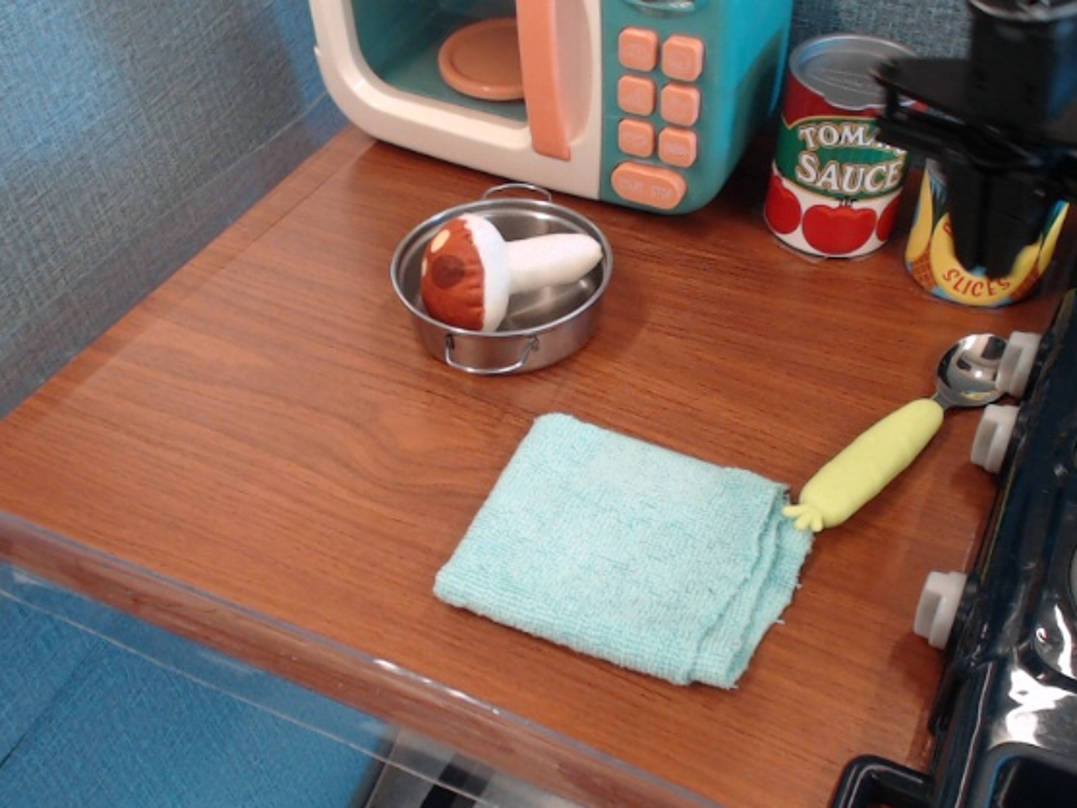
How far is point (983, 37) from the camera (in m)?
0.362
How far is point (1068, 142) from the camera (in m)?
0.370
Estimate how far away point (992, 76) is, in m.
0.369
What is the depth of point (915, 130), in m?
0.414
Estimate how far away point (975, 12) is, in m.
0.350
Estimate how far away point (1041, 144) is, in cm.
38.8
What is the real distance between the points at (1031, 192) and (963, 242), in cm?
4.0
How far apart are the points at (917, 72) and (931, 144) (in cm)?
2.5
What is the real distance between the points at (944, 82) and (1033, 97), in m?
0.041
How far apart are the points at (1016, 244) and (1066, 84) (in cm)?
5.8
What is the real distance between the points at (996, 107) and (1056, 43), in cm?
3.1
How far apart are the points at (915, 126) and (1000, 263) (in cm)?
5.7
